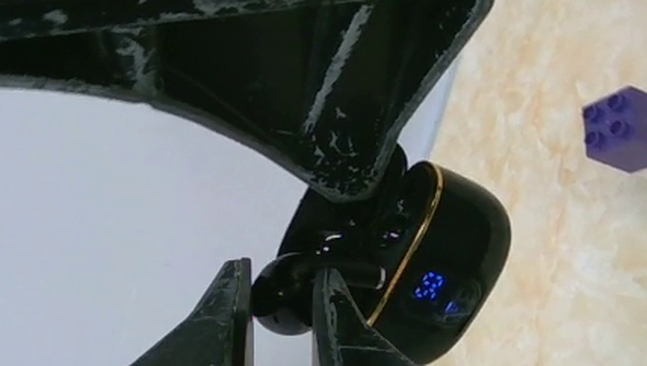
Prompt: in the picture how much farther away the spot at pixel column 294, row 233 is than the spot at pixel column 363, row 127
Response: About 0.025m

Prompt: Can you tell me which is farther away, the spot at pixel column 359, row 333 or the spot at pixel column 76, row 120?
Response: The spot at pixel column 76, row 120

Prompt: How far is the spot at pixel column 333, row 96 from where the picture was taken?
Response: About 0.140m

Prompt: what is distance of the spot at pixel column 538, row 331 to the camera
Response: About 0.474m

Prompt: What is the depth value of the spot at pixel column 486, row 159?
Response: About 0.576m

